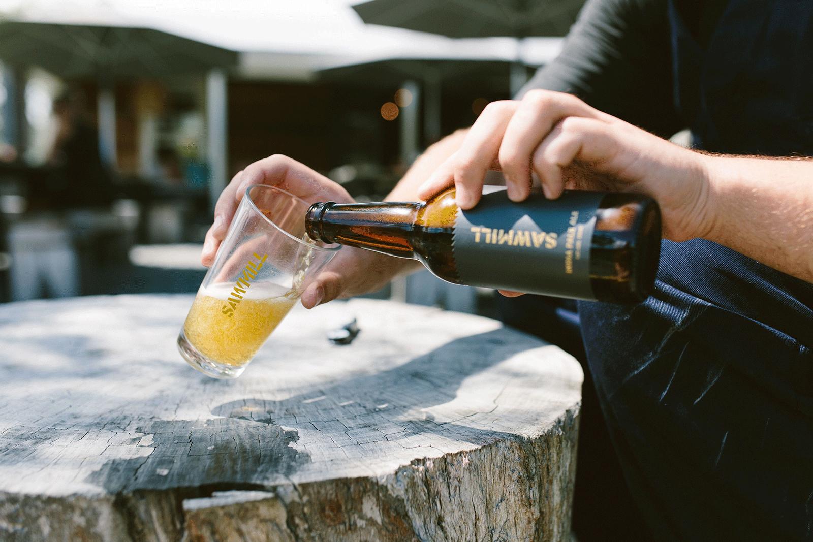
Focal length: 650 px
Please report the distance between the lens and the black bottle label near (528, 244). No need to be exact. It's about 38 cm away.
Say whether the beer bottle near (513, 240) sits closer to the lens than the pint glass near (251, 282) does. Yes.
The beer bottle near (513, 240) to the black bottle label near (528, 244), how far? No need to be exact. Somewhere around 1 cm.
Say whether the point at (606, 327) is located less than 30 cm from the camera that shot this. No.
